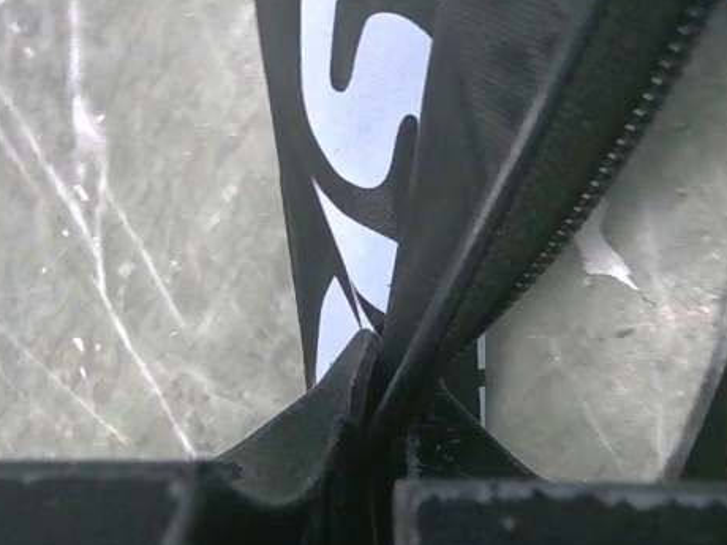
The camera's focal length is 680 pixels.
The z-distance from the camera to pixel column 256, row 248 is 9.6 inches.
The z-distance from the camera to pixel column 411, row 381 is 3.9 inches.
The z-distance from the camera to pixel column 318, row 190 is 8.1 inches.
